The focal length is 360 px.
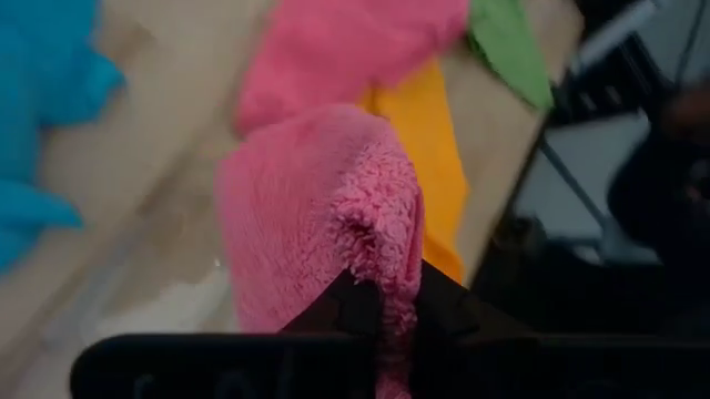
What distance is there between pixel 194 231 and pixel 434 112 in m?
0.288

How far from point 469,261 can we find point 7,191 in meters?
0.434

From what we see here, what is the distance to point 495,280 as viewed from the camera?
1.545 feet

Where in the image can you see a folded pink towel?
(323, 211)

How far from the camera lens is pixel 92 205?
0.260 meters

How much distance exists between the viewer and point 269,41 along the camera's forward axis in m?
0.309

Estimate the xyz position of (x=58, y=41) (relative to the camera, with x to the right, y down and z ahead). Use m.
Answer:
(-0.202, -0.109, 0.240)

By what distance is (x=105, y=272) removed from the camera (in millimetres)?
263

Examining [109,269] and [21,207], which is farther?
[109,269]

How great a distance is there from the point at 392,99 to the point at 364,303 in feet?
1.084

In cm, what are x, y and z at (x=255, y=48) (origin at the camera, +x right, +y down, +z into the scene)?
(-9.4, -14.2, 32.8)

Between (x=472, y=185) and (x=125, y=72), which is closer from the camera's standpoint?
(x=125, y=72)

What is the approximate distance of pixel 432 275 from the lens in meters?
0.082

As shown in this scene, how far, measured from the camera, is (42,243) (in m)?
0.245

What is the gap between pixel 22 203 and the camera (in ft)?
0.715

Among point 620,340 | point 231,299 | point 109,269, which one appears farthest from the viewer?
point 231,299

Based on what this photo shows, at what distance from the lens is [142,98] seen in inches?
11.01

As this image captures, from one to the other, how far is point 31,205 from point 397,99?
0.311 m
